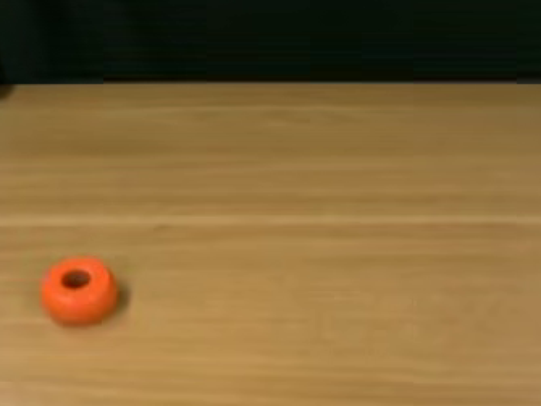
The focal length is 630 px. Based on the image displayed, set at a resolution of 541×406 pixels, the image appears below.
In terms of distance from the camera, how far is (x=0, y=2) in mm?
685

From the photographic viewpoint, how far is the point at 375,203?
45.4cm

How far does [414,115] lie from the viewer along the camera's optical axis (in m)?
0.57

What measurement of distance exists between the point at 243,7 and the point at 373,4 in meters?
0.14

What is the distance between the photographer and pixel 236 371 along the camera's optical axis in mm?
315

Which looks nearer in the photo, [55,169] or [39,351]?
[39,351]

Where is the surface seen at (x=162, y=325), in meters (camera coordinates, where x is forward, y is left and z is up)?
(0.338, 0.060, -0.068)

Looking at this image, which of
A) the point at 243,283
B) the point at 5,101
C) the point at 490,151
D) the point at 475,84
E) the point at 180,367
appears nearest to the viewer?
the point at 180,367

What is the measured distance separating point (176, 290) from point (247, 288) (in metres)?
0.04

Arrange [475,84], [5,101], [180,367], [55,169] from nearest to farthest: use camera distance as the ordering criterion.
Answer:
[180,367]
[55,169]
[5,101]
[475,84]

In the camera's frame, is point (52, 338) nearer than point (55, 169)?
Yes

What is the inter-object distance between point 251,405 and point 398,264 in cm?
14.4

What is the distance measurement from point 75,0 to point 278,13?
8.70 inches

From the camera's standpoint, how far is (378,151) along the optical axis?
0.52 metres

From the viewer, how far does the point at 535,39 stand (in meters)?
0.71

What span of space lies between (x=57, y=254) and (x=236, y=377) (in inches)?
5.95

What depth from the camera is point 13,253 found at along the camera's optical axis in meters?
0.38

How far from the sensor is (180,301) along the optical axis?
1.168 feet

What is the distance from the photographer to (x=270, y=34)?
0.71m

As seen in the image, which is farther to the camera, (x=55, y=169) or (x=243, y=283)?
(x=55, y=169)

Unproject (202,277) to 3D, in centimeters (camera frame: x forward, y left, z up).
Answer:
(37.6, 4.1, -4.5)

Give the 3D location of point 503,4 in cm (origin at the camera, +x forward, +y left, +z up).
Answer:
(69.7, -23.6, 20.2)

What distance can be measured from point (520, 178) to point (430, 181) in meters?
0.07
